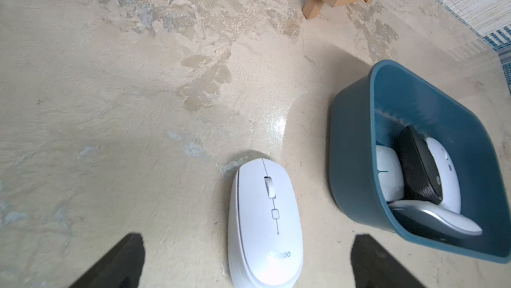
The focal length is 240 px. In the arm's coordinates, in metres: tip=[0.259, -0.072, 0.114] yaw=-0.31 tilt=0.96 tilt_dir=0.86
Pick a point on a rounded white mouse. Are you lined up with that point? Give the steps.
Rounded white mouse: pixel (455, 192)
Going straight down, the gripper lands at: (185, 230)
Gap right in the image ≈ 0.336 m
Gap up in the image ≈ 0.034 m
Image right, in the arm's axes = (cos(yaw), sin(yaw)) = (cos(-0.31), sin(-0.31)) = (0.952, -0.305)
Image up, in the arm's axes = (-sin(yaw), cos(yaw)) = (0.305, 0.952)
Move = gap right × image right + gap up × image up = 0.336 × (0.952, -0.305) + 0.034 × (0.305, 0.952) = (0.330, -0.070) m
New position = tip + move = (0.259, -0.072) + (0.330, -0.070) = (0.589, -0.142) m
Distance to move = √(0.330² + (-0.070)²) = 0.337 m
Lined up (within 0.02 m)? 0.337 ≥ 0.02, so no
